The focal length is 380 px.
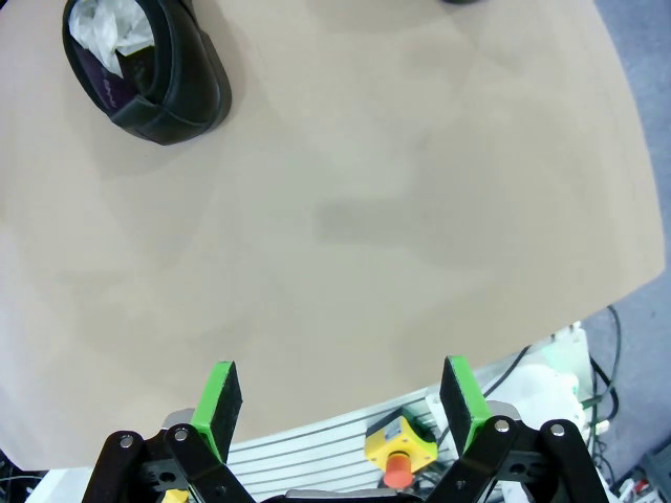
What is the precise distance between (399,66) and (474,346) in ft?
0.784

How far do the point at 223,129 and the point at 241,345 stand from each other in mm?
191

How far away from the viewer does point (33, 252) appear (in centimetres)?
33.5

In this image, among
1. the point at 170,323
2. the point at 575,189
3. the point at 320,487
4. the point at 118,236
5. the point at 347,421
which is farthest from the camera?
the point at 320,487

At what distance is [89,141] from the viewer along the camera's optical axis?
0.944ft

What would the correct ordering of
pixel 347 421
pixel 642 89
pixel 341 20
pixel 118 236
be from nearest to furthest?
pixel 341 20
pixel 118 236
pixel 347 421
pixel 642 89

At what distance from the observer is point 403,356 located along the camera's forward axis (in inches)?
12.88

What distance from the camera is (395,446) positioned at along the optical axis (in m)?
0.466

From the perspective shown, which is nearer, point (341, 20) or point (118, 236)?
point (341, 20)

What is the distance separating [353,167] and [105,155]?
22.2cm

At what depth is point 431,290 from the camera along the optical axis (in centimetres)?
30.4

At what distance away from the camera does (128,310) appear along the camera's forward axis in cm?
34.3

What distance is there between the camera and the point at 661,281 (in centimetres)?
114.6

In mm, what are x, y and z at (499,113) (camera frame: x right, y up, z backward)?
(121, 107, -251)

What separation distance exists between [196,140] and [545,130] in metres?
0.273

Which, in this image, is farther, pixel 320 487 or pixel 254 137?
pixel 320 487

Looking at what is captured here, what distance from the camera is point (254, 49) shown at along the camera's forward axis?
0.830 ft

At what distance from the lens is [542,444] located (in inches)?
3.21

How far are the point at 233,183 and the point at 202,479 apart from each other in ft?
0.816

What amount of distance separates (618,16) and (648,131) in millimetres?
395

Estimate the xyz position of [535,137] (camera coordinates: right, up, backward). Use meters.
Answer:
(0.152, 0.092, -0.253)

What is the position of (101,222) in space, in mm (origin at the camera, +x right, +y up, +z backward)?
(-222, 34, -313)

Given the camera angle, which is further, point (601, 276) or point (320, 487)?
point (320, 487)
